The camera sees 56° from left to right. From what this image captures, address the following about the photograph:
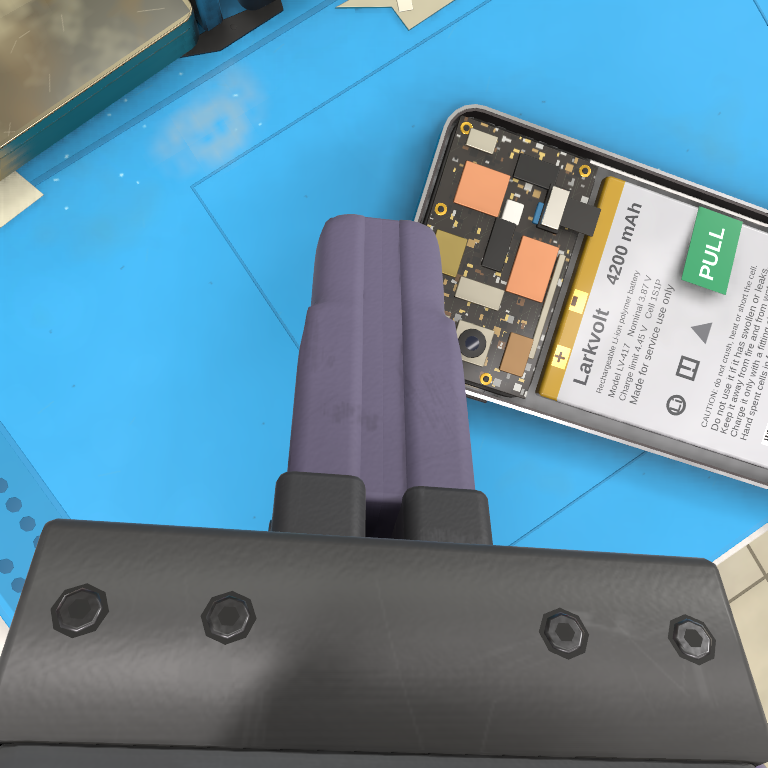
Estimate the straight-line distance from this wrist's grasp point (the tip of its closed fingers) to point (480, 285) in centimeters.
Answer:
7.2

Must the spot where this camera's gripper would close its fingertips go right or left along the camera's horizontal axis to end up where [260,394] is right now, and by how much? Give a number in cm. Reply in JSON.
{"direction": "left", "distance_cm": 3.2}

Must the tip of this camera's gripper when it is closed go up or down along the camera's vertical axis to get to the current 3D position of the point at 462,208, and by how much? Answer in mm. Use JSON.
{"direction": "up", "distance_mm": 24}

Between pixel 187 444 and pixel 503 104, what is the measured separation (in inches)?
5.06

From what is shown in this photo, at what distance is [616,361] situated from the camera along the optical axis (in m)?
0.199

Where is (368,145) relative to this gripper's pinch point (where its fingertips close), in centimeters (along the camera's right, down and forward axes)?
(-0.3, -4.2, 6.9)

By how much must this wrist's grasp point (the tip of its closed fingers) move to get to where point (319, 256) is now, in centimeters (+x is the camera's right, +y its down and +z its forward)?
(-0.9, 0.3, -1.3)

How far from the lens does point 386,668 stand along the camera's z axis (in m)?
0.064

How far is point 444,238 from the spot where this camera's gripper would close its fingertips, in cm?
6.9

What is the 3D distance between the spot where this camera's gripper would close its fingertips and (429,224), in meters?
0.070

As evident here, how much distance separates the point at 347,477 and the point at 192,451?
120 millimetres

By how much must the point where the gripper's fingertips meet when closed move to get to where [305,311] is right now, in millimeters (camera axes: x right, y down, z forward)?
(-20, 3, 68)

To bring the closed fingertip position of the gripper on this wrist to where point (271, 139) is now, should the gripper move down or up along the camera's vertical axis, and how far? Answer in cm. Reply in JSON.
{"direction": "up", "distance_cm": 4.3}

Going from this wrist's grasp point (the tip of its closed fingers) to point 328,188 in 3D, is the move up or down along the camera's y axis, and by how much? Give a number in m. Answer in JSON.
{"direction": "up", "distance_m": 0.030}

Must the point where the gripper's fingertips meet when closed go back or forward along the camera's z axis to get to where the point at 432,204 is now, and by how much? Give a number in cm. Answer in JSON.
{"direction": "forward", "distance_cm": 6.6}

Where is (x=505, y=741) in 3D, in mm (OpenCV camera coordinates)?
(10, 31, 61)

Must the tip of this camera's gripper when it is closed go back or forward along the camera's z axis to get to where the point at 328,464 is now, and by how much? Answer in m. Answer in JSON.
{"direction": "back", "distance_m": 0.040}

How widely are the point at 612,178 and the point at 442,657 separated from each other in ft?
0.543

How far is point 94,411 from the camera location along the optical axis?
0.191 meters

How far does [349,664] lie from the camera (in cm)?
6.4
